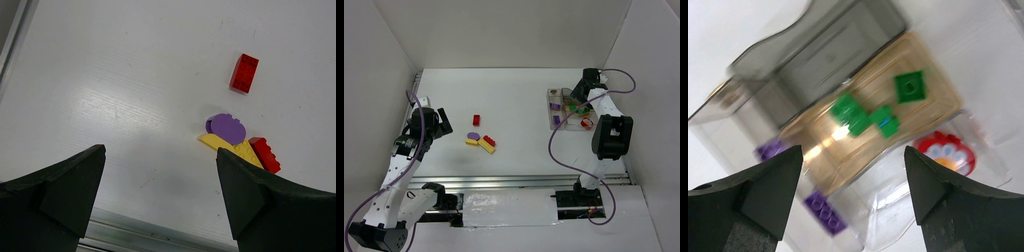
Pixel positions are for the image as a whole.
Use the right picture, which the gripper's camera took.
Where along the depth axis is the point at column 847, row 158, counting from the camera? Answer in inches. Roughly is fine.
11
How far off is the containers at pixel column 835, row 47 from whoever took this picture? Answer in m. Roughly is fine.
0.24
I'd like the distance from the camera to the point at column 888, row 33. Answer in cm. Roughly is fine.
23
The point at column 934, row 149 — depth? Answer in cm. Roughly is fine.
22
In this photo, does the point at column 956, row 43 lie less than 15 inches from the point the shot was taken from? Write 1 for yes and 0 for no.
1
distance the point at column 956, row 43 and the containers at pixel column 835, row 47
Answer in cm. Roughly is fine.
14
